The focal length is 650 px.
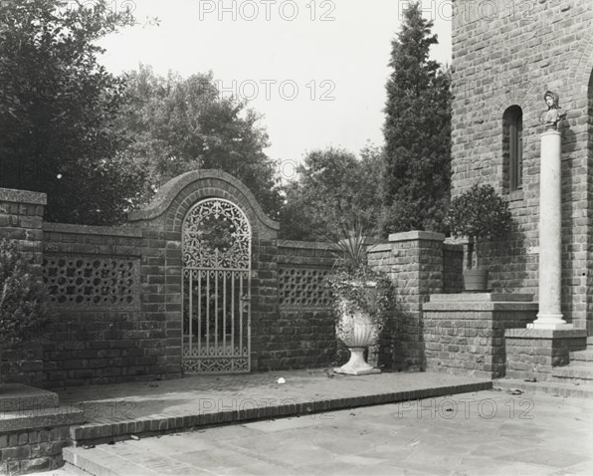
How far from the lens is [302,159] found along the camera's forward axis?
3050cm

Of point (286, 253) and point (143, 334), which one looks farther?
point (286, 253)

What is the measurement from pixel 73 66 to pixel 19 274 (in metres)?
6.00

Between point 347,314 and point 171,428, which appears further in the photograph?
point 347,314

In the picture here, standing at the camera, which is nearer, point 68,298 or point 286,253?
point 68,298

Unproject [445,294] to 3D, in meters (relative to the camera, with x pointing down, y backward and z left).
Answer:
(0.85, -9.93, -2.26)

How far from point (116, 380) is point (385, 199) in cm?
1402

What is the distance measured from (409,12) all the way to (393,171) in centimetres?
500

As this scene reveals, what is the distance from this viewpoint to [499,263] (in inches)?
438

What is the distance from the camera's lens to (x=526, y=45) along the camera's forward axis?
431 inches

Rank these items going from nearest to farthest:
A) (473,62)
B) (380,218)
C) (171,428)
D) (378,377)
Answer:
(171,428) → (378,377) → (473,62) → (380,218)

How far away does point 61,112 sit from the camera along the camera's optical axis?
946 centimetres

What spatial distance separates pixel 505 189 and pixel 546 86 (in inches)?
71.8

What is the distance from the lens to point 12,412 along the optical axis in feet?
16.3

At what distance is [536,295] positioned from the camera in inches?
414

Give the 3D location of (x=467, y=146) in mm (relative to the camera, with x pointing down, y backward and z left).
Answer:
(-1655, -11874, -3102)

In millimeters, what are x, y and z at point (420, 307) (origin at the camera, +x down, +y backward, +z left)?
(1025, -9688, -1837)

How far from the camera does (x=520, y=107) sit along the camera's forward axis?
36.2 ft

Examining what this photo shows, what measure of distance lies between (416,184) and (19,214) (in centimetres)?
1519

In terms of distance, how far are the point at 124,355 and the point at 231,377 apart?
4.55 ft

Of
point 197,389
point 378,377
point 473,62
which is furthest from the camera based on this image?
point 473,62

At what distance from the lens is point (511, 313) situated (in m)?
9.17

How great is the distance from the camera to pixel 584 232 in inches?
385
